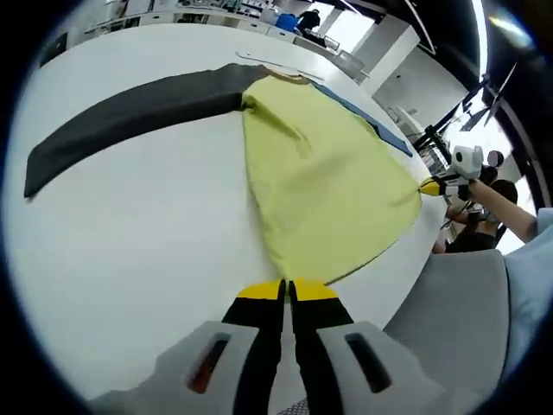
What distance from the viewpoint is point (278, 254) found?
0.138 m

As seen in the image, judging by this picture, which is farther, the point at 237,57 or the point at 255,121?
the point at 237,57

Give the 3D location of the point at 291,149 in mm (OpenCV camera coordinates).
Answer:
(7, -61, 203)

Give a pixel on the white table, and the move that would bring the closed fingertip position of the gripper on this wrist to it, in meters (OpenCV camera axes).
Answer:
(130, 233), offset (-0.107, -0.028, -0.032)

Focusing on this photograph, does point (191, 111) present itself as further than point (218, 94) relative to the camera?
No

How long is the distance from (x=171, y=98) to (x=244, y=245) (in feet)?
0.649

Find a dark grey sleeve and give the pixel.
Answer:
(130, 108)

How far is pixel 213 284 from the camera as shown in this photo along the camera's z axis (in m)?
0.107

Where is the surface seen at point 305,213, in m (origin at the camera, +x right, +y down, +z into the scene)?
(0.019, 0.011, 0.169)

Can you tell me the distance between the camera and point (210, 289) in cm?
10.4

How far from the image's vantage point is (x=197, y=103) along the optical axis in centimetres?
17.2

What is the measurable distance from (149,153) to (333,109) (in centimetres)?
34.6

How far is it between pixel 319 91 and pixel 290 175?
0.317 meters

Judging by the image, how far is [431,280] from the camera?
20.5cm

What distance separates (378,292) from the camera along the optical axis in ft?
0.537

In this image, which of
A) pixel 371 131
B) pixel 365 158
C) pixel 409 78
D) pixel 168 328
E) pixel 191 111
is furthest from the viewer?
pixel 409 78

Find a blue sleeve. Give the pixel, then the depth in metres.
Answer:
(392,139), 0.475 metres

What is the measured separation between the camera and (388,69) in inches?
116.03

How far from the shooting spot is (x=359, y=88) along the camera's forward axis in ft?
2.407

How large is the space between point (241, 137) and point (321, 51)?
298.2cm
